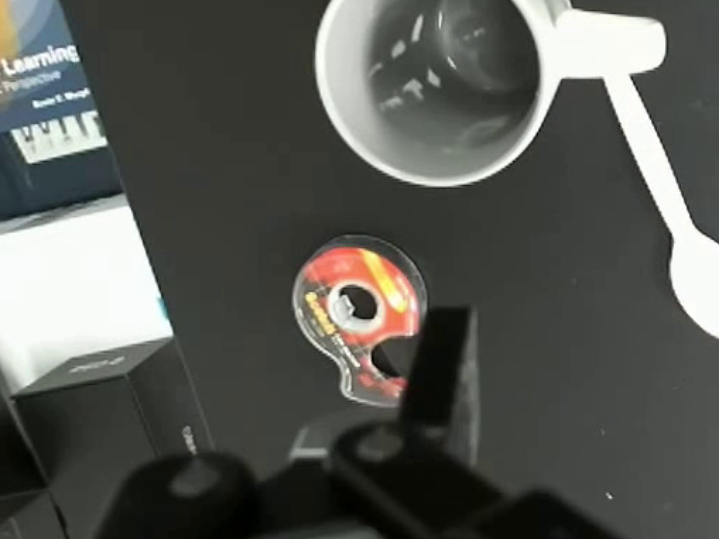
| the point at (574,98) camera depth | 19 in |
| depth at the point at (328,412) | 23 in |
| estimated 3D distance, the point at (574,98) to the point at (565,433) | 7 in |
| the point at (565,433) vs the point at (355,92) farther | the point at (565,433) |
| the point at (260,439) z-depth | 24 in |
| estimated depth of the point at (667,155) | 18 in |
| direct distance the point at (667,155)–the point at (375,263) | 6 in |
| the point at (375,263) depth (from camera) | 21 in |
